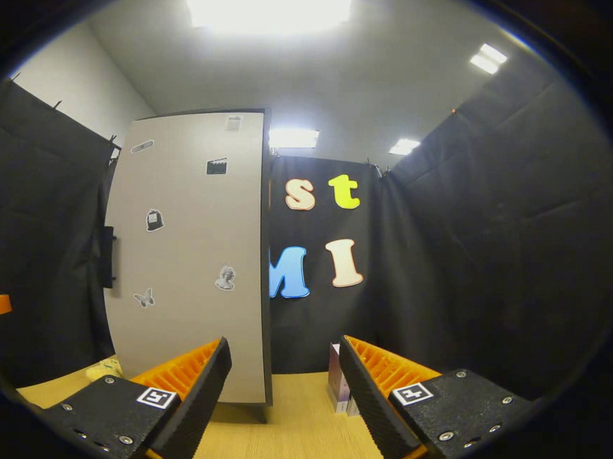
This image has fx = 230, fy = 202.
What's the depth to the spot at pixel 460,315 in m? No need to be exact. Tell me briefly. Answer: Roughly 0.7 m from the viewpoint.
Q: distance between the spot at pixel 407,108 and the spot at pixel 284,288 in m? No need to be exact. Tell me briefly. Answer: Around 2.6 m, point to point.
In this picture, how far from the camera is the spot at pixel 383,227 in m? No need to be exact. Answer in a sentence. Answer: That's 1.2 m.
Depth estimate for the spot at pixel 338,197, please. Give it in m. No need to be exact. Answer in a sentence. Answer: It's roughly 1.4 m from the lens.
Between the spot at pixel 284,288 and the spot at pixel 407,108, which is nearer the lens? Tell me briefly. Answer: The spot at pixel 284,288, by the look of it.
distance camera the spot at pixel 95,224
Give it in m. No need to be exact. Tell me briefly. Answer: Roughly 0.9 m from the viewpoint.
